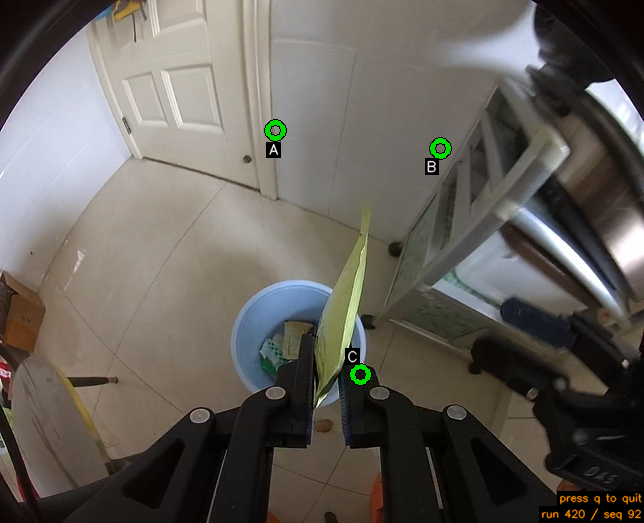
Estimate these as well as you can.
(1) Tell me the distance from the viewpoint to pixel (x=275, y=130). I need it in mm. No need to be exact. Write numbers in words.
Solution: Six hundred seventy-three millimetres.
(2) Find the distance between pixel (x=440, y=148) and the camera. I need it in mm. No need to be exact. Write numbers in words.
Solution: Five hundred twenty-four millimetres.
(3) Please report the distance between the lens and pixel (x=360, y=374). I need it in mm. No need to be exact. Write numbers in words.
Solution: Eighty-eight millimetres.
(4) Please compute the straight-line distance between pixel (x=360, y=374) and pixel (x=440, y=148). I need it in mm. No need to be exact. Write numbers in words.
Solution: Six hundred nineteen millimetres.
